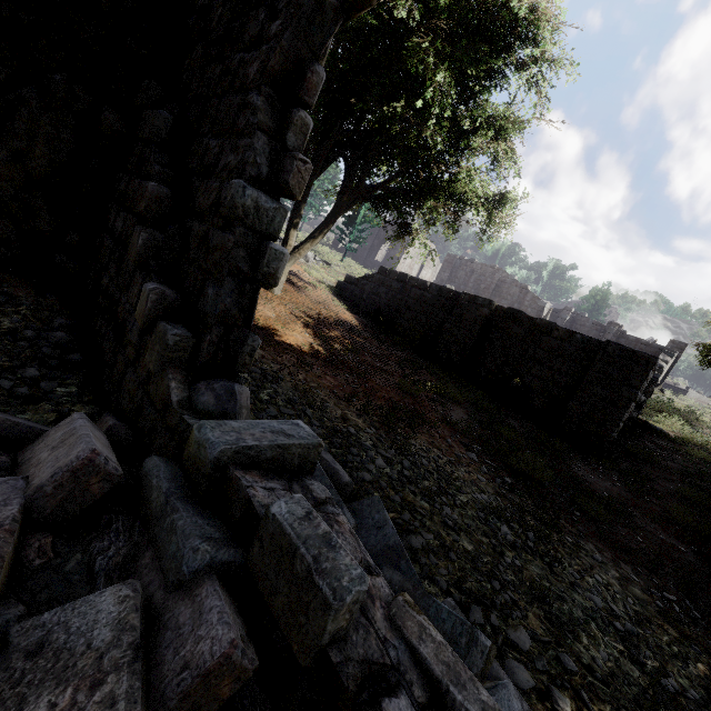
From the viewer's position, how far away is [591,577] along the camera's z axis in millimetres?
4941

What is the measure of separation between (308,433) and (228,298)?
1381 mm

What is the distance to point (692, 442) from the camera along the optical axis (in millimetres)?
13664

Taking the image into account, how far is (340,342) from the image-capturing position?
401 inches

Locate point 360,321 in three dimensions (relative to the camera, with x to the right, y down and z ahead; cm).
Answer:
(21, -139, 1458)

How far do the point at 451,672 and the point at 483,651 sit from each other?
85cm

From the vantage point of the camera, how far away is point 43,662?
3.77ft

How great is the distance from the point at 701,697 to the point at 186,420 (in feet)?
19.2

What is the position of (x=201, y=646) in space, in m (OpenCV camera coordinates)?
(-0.55, 1.05, 1.28)

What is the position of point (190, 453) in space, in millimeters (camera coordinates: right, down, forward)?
(-996, 594, 2146)

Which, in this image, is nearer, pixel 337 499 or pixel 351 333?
pixel 337 499

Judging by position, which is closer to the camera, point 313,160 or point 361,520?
point 361,520

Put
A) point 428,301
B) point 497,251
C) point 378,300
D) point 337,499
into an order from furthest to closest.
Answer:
point 497,251 → point 378,300 → point 428,301 → point 337,499

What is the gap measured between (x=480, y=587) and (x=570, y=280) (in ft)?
252

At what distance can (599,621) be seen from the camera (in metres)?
4.18

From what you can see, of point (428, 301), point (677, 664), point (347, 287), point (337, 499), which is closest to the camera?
point (337, 499)

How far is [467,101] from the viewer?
9.31 metres

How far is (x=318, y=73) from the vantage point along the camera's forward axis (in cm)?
329

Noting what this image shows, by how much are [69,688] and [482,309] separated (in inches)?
529

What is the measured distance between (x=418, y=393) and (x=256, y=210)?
21.9 ft

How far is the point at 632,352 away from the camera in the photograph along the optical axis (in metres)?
10.0

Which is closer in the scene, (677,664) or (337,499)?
(337,499)

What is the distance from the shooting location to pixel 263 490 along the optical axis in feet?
6.22
